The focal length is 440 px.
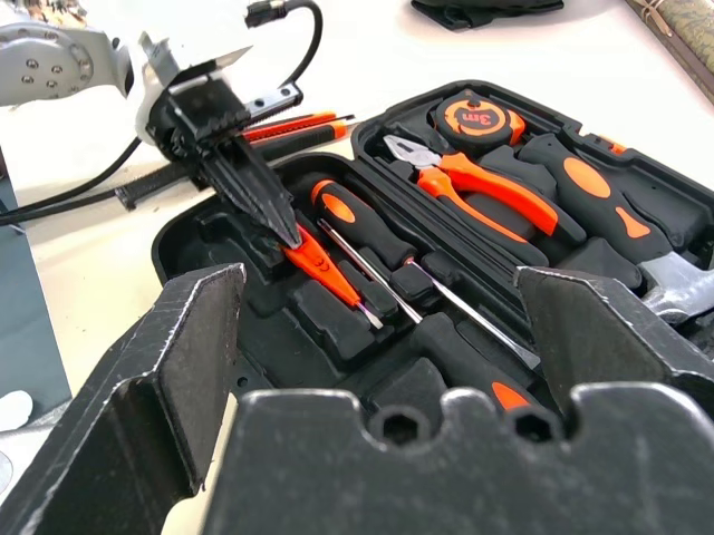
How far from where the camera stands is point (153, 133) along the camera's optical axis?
0.26m

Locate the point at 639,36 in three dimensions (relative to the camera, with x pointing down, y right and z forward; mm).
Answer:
(-239, 298, 466)

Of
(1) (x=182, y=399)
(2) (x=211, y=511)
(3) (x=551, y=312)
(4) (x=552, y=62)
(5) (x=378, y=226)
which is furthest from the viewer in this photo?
(4) (x=552, y=62)

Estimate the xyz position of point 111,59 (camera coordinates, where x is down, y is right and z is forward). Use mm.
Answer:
(-127, -152, 273)

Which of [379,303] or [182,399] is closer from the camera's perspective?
[182,399]

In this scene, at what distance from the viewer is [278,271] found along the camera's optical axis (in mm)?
258

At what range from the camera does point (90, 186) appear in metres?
0.33

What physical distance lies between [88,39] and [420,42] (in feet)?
1.07

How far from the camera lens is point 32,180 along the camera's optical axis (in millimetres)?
344

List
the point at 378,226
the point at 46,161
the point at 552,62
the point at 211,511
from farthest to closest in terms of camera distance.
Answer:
the point at 552,62, the point at 46,161, the point at 378,226, the point at 211,511

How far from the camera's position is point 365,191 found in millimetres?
286

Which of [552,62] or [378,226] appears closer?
[378,226]

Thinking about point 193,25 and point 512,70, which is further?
point 512,70

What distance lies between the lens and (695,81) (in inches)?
15.90

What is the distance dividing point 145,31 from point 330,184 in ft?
0.42

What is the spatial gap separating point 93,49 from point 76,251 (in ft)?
0.42

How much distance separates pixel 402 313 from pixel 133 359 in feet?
0.60

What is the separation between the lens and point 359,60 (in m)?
0.45

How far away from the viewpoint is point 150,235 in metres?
0.30

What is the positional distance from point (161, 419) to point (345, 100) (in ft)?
1.25

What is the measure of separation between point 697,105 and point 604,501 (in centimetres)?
46.4

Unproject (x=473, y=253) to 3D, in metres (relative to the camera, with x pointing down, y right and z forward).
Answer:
(-0.006, 0.065, 0.244)

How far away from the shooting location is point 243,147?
260mm
